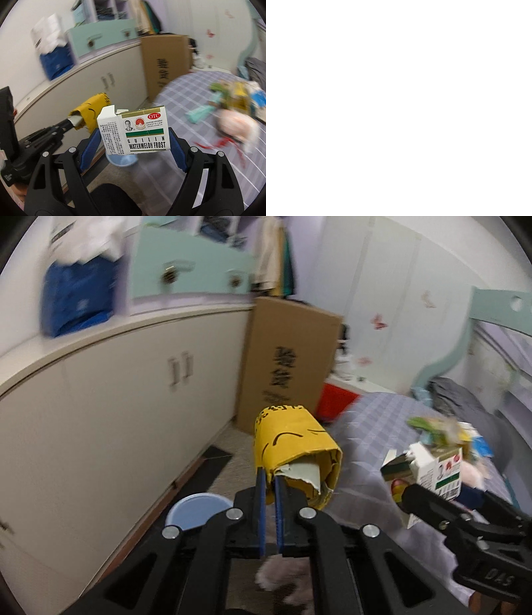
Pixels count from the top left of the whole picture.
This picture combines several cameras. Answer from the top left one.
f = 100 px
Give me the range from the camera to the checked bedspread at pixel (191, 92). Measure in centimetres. Estimated at 25.5 centimetres.
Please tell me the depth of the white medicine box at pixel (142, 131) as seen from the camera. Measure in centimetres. 9.6 centimetres, roughly.
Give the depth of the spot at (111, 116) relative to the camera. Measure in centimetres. That's 10.3 centimetres.
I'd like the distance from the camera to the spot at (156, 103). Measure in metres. Its depth is about 0.248 metres.
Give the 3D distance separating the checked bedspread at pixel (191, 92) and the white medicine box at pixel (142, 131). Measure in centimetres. Roughly 22.7 centimetres in a straight line.
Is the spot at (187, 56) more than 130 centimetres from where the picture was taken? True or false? false
